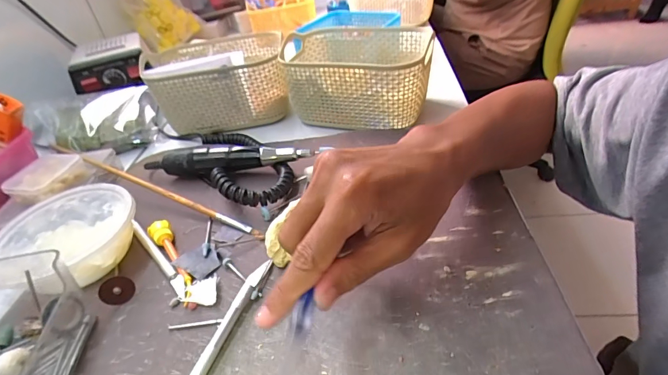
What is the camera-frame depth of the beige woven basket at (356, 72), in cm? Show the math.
Edge pixels: (278, 59), (432, 58)
Actual span parallel to the image plane ≈ 18.6 cm
Span in the image = √((432 − 278)² + (59 − 58)²) = 154 px
Focal length ≈ 370 px
Distance = focal length × actual span ÷ span in the image = 370 × 18.6 ÷ 154 = 44.7 cm
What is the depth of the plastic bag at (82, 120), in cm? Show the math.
Edge pixels: (28, 126), (156, 106)
Actual span parallel to the image plane ≈ 16.4 cm
Span in the image = √((156 − 28)² + (126 − 106)²) = 130 px
Distance = focal length × actual span ÷ span in the image = 370 × 16.4 ÷ 130 = 46.7 cm
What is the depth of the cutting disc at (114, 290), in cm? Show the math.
Edge pixels: (98, 290), (135, 290)
Actual span parallel to the image plane ≈ 2.7 cm
Span in the image = 135 − 98 = 37 px
Distance = focal length × actual span ÷ span in the image = 370 × 2.7 ÷ 37 = 27.0 cm
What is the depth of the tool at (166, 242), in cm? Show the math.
Edge pixels: (153, 222), (196, 306)
Actual span parallel to the image plane ≈ 7.5 cm
Span in the image = √((196 − 153)² + (306 − 222)²) = 94 px
Distance = focal length × actual span ÷ span in the image = 370 × 7.5 ÷ 94 = 29.5 cm
